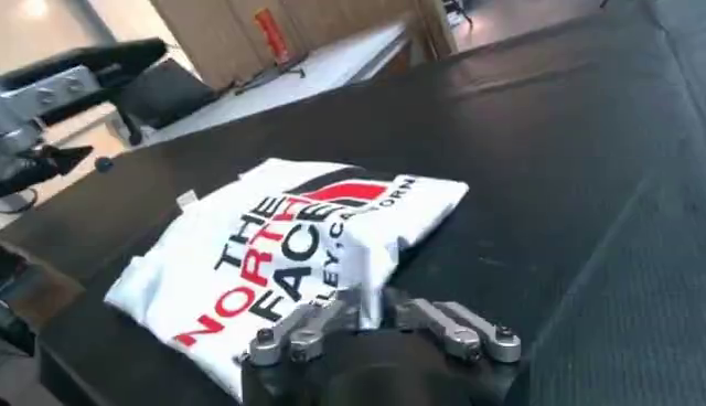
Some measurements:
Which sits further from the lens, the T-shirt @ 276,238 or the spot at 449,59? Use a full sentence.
Given the spot at 449,59 and the T-shirt @ 276,238, the farther one from the lens is the spot at 449,59.
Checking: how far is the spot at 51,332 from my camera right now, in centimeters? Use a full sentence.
Looking through the camera, the spot at 51,332 is about 40 centimeters away.
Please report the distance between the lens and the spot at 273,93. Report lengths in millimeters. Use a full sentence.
Looking through the camera, the spot at 273,93 is about 1067 millimeters away.
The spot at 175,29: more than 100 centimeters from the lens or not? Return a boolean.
true
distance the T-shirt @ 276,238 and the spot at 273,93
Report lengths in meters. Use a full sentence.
Taking depth into account, the T-shirt @ 276,238 and the spot at 273,93 are 0.89 meters apart.
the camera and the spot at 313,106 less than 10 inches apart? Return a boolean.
false
